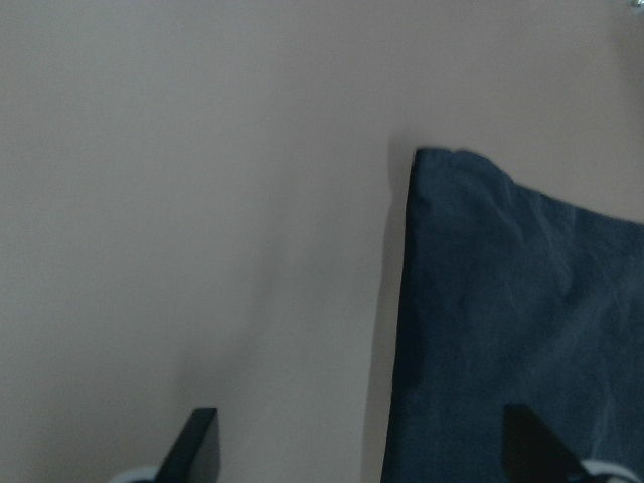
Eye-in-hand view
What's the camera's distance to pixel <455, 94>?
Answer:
approximately 14.3 inches
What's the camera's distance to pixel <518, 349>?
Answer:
approximately 12.7 inches
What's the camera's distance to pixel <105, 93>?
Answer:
approximately 10.3 inches
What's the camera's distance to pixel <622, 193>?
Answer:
approximately 16.4 inches
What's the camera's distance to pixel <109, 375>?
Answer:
approximately 9.1 inches
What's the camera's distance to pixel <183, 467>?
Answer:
approximately 4.2 inches
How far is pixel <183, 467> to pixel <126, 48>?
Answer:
approximately 9.8 inches
